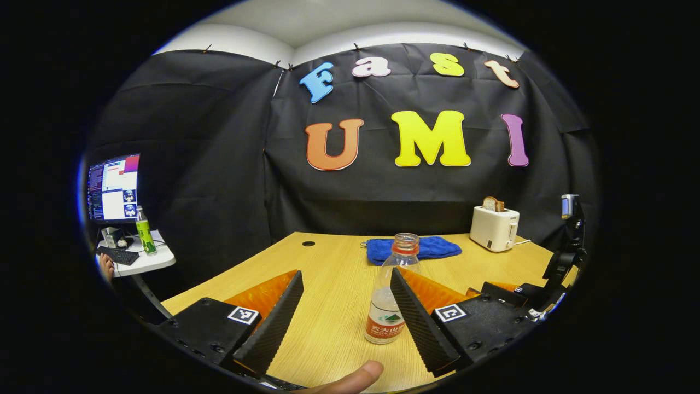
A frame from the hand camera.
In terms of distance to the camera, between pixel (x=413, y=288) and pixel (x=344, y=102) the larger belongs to pixel (x=344, y=102).
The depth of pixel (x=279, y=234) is 84.0cm.
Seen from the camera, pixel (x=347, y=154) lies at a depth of 73.7cm.
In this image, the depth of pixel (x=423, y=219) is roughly 66.6cm.
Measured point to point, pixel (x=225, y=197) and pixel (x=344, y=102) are 76.2cm apart.
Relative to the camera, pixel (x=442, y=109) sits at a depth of 59.5cm.
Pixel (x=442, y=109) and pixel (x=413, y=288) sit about 81.2cm from each other.
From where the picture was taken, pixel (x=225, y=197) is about 63.8cm away.
